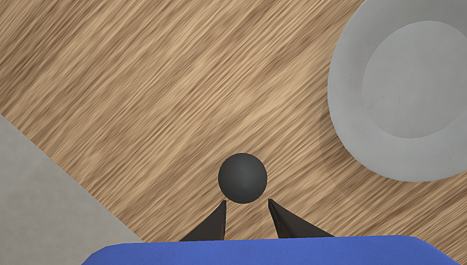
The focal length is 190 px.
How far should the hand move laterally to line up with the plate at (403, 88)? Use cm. right 19.2 centimeters
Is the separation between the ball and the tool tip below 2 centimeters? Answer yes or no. no
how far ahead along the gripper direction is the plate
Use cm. 8.3 centimeters
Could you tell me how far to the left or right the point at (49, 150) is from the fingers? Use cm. left 24.5 centimeters
